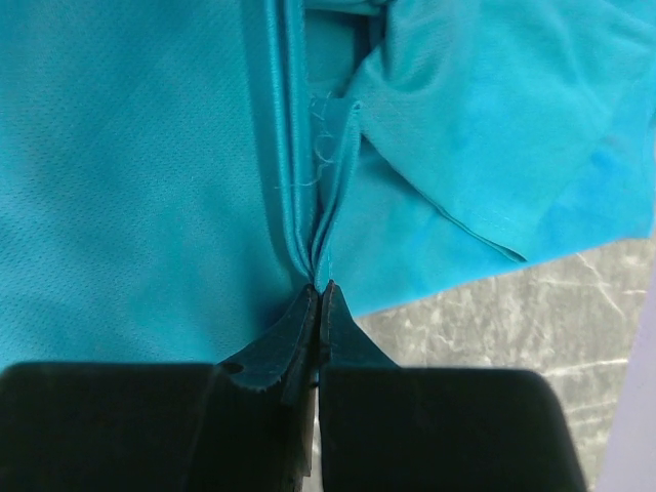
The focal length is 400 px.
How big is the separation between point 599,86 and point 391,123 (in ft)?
0.433

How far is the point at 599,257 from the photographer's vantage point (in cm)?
27.7

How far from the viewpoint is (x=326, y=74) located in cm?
15.6

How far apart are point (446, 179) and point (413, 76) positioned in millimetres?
54

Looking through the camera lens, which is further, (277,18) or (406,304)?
(406,304)

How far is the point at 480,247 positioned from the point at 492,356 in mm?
88

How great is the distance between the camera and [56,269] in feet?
0.442

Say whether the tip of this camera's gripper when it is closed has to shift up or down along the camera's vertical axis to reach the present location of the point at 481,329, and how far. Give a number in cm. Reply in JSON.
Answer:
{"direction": "down", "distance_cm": 3.5}

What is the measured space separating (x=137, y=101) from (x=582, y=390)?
373 millimetres

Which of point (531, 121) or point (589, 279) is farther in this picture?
point (589, 279)

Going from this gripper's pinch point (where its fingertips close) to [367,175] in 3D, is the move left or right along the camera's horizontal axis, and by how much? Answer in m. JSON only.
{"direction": "right", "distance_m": 0.019}

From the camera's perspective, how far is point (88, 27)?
0.115 meters

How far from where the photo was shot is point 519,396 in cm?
3.2

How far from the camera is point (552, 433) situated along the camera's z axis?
0.101 ft

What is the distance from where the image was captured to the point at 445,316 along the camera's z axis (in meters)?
0.235

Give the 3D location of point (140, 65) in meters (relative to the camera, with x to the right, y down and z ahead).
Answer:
(-0.060, -0.055, 0.124)

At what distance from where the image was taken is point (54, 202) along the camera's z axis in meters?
0.128

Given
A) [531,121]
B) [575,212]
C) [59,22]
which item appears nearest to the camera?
[59,22]

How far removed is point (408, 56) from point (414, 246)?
3.55 inches

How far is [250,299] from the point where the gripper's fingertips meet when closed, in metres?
0.034

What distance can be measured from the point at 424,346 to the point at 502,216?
86 millimetres

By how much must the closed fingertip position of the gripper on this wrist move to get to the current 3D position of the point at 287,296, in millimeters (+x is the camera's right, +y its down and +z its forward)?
(-15, 4, 21)

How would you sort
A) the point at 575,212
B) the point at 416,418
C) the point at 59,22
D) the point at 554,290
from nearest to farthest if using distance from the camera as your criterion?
the point at 416,418 < the point at 59,22 < the point at 575,212 < the point at 554,290

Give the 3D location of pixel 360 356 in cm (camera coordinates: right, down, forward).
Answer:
(0.5, 2.3, 8.3)

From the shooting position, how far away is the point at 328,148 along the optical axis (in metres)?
0.148

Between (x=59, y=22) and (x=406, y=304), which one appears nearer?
(x=59, y=22)

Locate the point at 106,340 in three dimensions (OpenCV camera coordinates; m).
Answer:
(-0.085, 0.036, 0.148)
